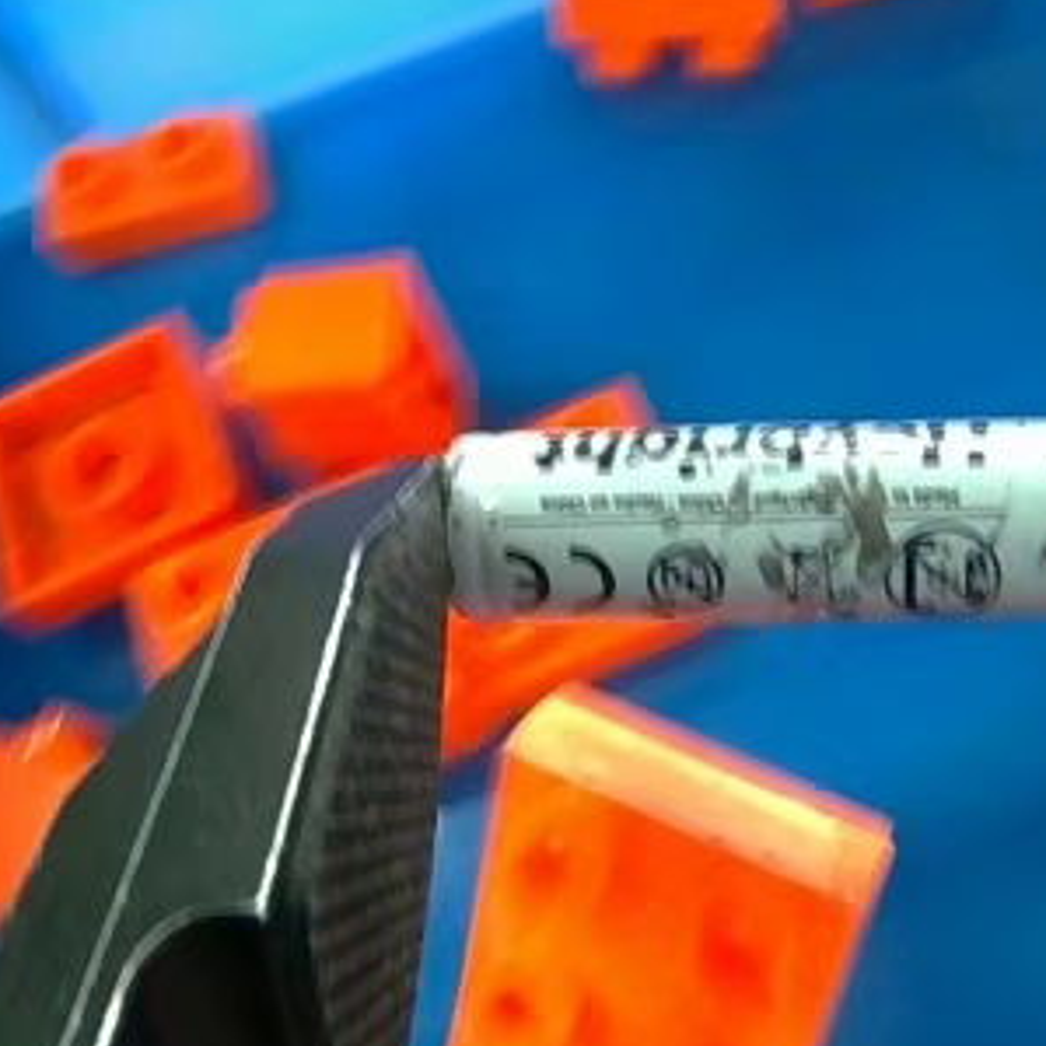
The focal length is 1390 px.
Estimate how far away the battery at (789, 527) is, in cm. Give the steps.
Actual size: about 1.4 cm
Opposite edges: (787, 425), (792, 621)
Size in the image = sqrt((792 - 787)^2 + (621 - 425)^2) = 196 px
Distance from the camera = focal length * actual size / size in the image = 1390 * 1.4 / 196 = 9.9 cm
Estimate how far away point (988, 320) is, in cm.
17.3
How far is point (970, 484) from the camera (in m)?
0.10
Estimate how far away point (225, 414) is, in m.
0.19
